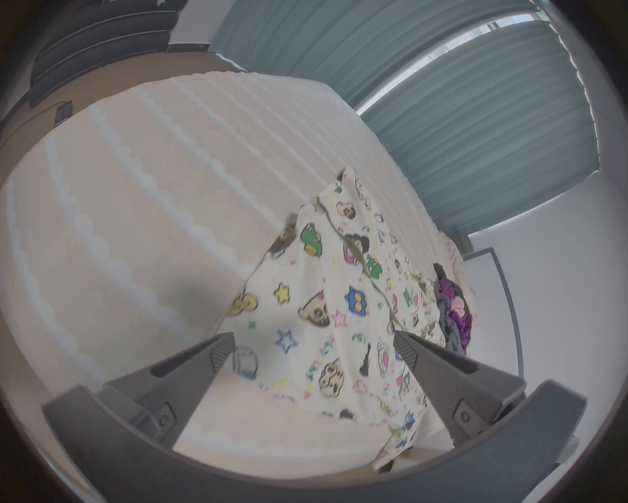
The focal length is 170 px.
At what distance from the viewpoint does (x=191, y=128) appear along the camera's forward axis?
167 mm

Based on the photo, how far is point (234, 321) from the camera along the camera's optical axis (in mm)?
136

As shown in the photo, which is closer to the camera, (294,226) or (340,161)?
(294,226)

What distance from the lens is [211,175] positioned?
0.170 metres

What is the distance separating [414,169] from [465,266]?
1.084m

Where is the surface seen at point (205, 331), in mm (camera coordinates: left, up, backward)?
(89, -67, -119)

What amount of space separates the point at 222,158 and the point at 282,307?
0.198 m

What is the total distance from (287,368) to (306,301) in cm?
7.6

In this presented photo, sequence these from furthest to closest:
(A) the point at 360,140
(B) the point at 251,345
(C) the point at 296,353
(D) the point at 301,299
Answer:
1. (A) the point at 360,140
2. (D) the point at 301,299
3. (C) the point at 296,353
4. (B) the point at 251,345

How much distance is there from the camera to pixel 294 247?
0.210m

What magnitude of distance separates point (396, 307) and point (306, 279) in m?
0.236

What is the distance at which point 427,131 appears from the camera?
103.3cm

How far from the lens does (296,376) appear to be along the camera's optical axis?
5.89 inches

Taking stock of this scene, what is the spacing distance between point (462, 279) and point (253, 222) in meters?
1.476

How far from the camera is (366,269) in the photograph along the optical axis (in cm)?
28.3

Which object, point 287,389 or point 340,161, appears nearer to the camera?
point 287,389

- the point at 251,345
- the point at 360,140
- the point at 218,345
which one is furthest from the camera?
the point at 360,140

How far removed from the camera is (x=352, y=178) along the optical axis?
33.0 centimetres

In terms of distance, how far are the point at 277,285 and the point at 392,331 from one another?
0.798 ft

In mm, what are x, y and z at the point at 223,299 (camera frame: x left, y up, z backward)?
(80, -44, -139)

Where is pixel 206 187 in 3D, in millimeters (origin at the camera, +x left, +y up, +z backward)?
(117, 70, -162)

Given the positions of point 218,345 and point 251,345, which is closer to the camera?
point 218,345

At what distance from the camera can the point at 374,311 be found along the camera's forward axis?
0.266 meters
